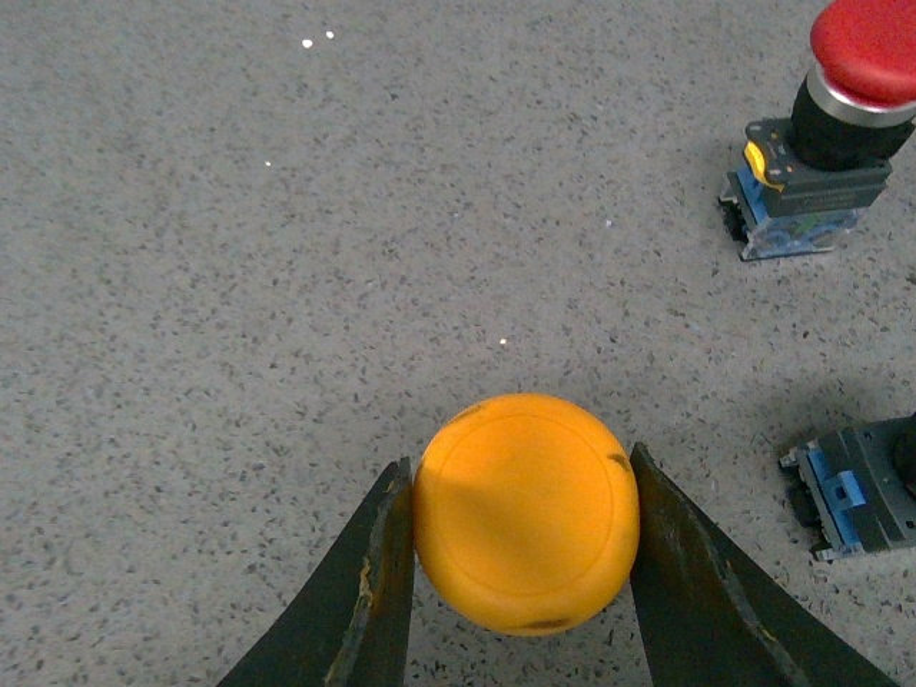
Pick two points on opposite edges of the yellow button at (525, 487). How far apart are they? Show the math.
Real span ≈ 3.7 cm
Edge pixels: (525, 394), (525, 634)
Span in pixels = 634 - 394 = 240 px
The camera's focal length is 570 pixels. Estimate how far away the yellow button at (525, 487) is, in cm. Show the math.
Distance from the camera = focal length × real span / span in pixels = 570 × 3.7 / 240 = 8.8 cm
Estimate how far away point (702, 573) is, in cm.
7.1
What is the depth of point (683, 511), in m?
0.082
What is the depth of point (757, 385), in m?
0.184
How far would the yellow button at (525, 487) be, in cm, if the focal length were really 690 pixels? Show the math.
Distance from the camera = focal length × real span / span in pixels = 690 × 3.7 / 240 = 10.6 cm
